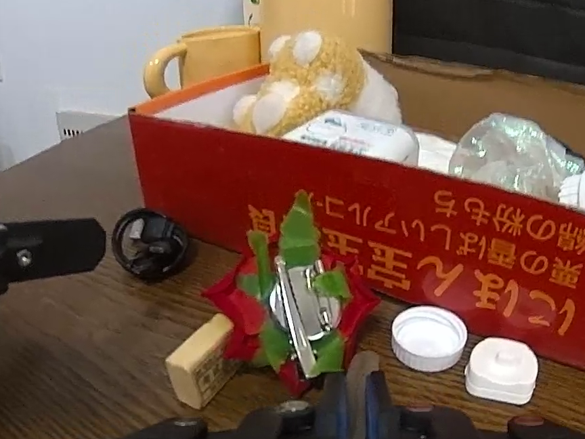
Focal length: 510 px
An arrow in the image starts at the plush toy and ends at the white cap at pixel column 426, row 337. Ignoring vertical movement, which way does it point, left or right? Answer in JSON.
Answer:
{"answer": "right"}
Is the white cap at pixel column 426, row 337 closer to the image's left edge than to its right edge? Answer in JSON.
Answer:
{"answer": "no"}
If objects were handed over in order from the top of the image to the bottom, which of the plush toy or the white cap at pixel column 426, row 337 would be handed over last? Answer in JSON.
Answer:
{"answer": "the white cap"}
If the gripper ignored the item closer to the image's top edge, which of the white cap at pixel column 426, row 337 or the plush toy would it pick? Answer in JSON.
Answer:
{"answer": "the white cap"}
